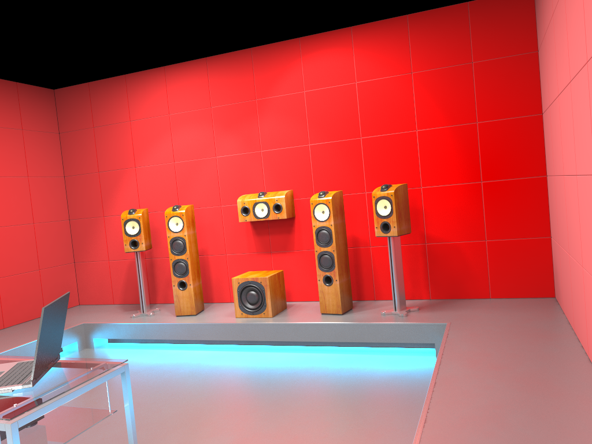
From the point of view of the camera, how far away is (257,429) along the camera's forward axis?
288cm

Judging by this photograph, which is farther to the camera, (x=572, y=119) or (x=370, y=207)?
(x=370, y=207)

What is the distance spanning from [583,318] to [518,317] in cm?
84

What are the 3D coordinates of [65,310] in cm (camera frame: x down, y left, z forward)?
(36, 95, 212)

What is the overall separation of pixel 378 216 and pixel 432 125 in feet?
3.26

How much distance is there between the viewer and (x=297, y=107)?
485cm

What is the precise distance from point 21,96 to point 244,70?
2.45m

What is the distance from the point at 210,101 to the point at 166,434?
3307 millimetres

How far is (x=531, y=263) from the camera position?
425 centimetres

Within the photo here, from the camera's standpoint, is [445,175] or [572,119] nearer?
[572,119]

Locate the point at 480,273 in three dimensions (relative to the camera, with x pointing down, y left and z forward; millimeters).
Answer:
(444, -1579, 4395)

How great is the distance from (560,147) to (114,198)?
4.43 meters

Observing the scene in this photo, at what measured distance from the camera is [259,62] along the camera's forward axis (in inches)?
195

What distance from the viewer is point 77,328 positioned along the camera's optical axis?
16.1ft

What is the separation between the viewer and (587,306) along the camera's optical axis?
108 inches

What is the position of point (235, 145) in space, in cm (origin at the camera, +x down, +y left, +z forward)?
(-76, 61, 511)

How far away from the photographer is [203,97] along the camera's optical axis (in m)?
5.19

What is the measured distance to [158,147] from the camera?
17.8 ft

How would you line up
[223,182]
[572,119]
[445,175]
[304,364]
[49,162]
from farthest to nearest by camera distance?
[49,162]
[223,182]
[445,175]
[304,364]
[572,119]

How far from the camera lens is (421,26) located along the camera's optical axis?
440 centimetres

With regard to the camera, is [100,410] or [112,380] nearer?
[100,410]

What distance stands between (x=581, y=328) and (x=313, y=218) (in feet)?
7.02

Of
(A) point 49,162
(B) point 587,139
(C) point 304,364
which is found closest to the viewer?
(B) point 587,139
